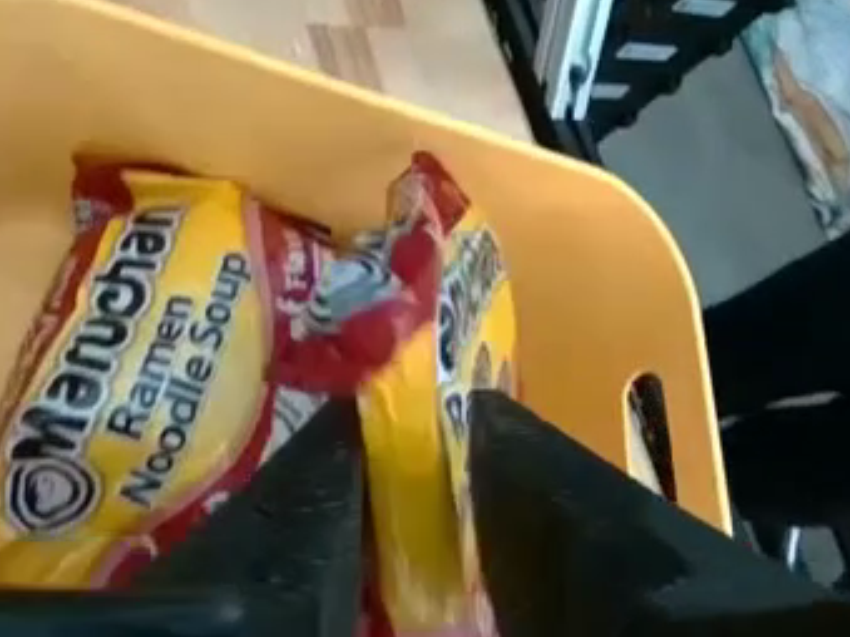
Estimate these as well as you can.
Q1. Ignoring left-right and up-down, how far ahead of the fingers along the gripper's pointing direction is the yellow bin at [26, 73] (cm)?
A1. 9.4

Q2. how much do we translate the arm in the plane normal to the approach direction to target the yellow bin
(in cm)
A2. left by 8.2, up by 3.6

